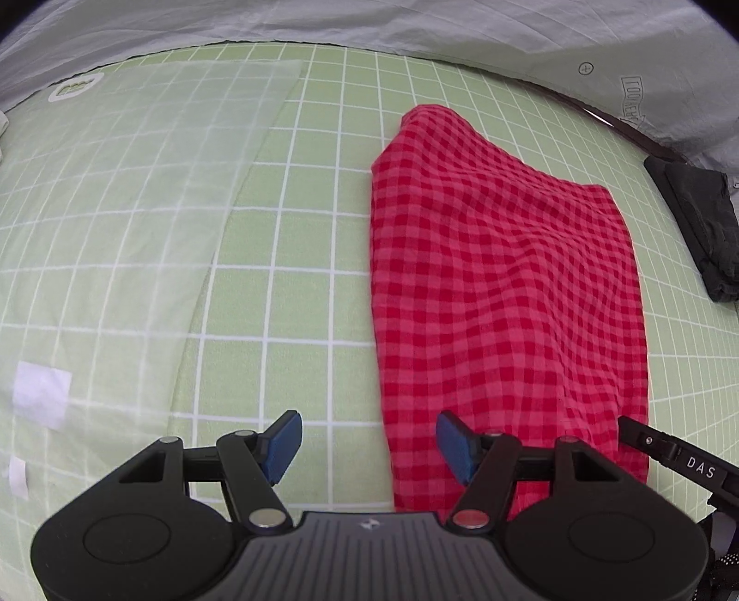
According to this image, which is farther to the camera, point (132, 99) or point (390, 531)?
point (132, 99)

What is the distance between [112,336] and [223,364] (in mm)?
79

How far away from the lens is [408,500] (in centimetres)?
16.8

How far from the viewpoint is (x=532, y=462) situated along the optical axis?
0.085 meters

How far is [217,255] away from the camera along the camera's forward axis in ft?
0.664

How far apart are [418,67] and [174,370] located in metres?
0.422

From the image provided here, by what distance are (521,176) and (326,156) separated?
7.05 inches

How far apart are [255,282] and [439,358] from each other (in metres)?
0.120

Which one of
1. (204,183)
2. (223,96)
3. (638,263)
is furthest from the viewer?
(638,263)

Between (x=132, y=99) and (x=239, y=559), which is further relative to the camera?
(x=132, y=99)

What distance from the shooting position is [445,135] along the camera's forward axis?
9.47 inches

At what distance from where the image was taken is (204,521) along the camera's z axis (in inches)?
2.14

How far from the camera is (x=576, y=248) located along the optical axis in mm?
238

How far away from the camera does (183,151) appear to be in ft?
0.729

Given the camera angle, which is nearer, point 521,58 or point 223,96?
point 223,96

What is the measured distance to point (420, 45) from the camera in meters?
0.322

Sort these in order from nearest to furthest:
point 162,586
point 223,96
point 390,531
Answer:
point 162,586 < point 390,531 < point 223,96

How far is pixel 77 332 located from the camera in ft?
0.540

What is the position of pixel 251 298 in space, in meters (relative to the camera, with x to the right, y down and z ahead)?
(-0.070, -0.021, 0.199)

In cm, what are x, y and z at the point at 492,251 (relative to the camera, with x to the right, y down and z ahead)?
(8.6, -5.7, 22.5)

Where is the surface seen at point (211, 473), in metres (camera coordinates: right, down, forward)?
(-0.044, 0.039, 0.084)

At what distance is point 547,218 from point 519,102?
0.797 feet

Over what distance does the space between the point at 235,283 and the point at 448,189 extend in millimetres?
155
